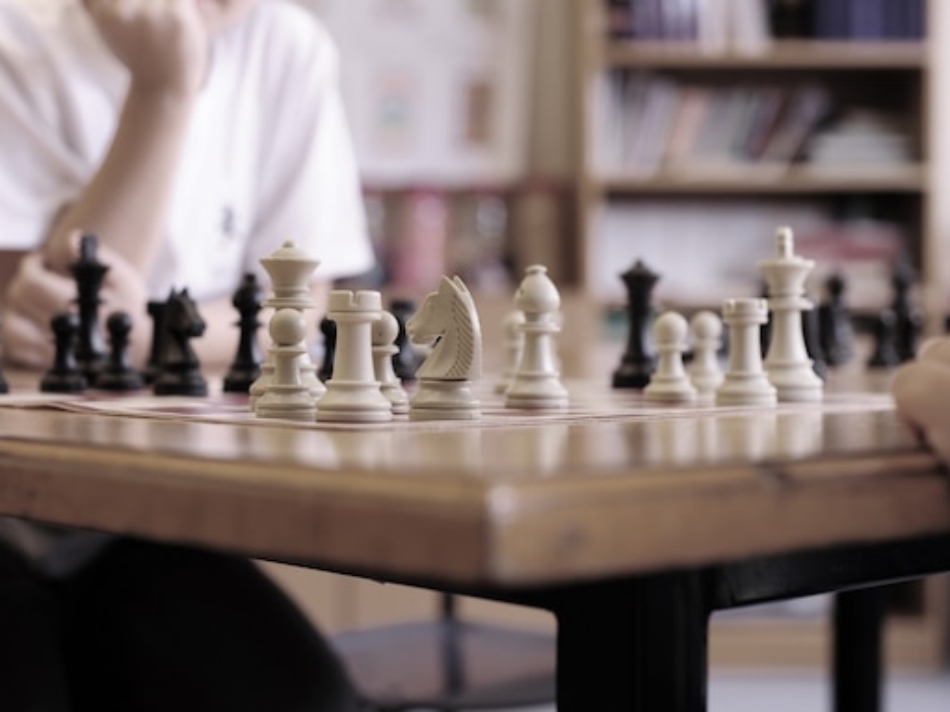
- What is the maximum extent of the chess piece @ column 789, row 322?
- 10 cm
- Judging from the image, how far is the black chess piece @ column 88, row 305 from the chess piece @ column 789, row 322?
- 43 cm
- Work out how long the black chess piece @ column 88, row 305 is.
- 9 cm
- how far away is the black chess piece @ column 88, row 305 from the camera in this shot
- 145 cm
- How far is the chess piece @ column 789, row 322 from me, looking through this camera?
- 134 cm
